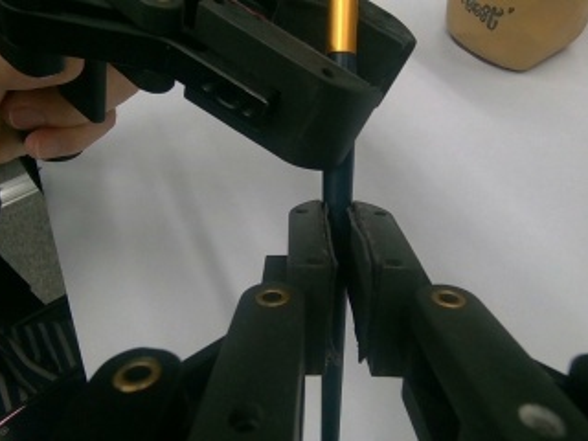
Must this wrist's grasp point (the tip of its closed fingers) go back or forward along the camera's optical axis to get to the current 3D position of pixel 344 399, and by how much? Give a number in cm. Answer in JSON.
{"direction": "forward", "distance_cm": 5.1}

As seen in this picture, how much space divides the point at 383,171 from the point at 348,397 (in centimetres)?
12.0

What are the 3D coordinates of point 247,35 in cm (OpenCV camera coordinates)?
(-0.9, -3.5, 7.6)

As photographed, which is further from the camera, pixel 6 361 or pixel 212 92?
pixel 6 361

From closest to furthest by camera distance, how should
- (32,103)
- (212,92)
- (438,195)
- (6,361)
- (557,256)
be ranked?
(212,92) < (32,103) < (557,256) < (438,195) < (6,361)

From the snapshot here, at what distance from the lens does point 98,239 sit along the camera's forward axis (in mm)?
225

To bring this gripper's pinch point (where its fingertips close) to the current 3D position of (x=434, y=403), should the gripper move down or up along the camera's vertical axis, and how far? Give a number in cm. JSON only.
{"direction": "down", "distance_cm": 2.2}

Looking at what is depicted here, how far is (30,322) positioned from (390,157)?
0.409m

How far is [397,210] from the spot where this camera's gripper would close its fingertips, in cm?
10.5

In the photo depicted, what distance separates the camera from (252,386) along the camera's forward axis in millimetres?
52

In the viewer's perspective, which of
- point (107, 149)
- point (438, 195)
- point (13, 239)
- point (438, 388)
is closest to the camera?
point (438, 388)

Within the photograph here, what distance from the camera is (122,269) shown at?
213 millimetres

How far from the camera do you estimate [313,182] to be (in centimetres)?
22.6

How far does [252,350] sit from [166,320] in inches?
5.90

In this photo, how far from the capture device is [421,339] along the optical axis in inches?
2.53

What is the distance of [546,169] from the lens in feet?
0.680

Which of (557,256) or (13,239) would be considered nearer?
(557,256)

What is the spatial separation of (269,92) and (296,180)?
0.485ft

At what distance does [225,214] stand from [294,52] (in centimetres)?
15.3

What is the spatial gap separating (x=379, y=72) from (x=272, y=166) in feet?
0.435

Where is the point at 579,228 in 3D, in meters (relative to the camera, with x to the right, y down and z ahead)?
(0.136, 0.004, 0.186)

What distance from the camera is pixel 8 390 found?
281 millimetres

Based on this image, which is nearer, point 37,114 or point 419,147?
point 37,114

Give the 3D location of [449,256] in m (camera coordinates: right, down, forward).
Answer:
(0.074, 0.017, 0.189)

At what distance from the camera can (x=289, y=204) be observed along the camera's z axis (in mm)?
220

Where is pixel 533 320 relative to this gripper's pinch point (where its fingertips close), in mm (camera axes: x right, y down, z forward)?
(91, 36, 55)

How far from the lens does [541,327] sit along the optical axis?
16.6 cm
